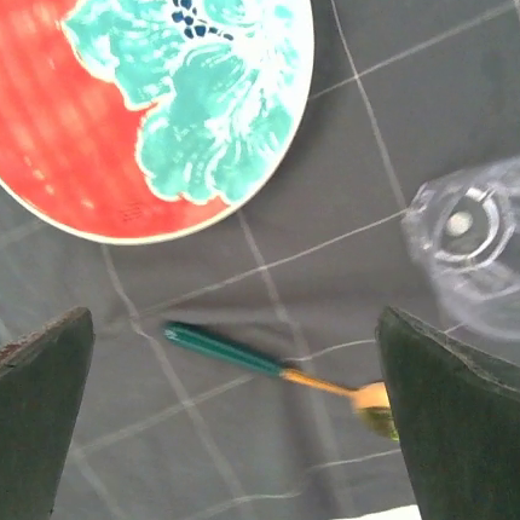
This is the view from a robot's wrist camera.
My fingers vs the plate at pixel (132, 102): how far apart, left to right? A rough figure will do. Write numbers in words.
Left six centimetres.

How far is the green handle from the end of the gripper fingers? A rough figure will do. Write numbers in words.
Eighteen centimetres.

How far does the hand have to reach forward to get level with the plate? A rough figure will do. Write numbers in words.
Eighteen centimetres.

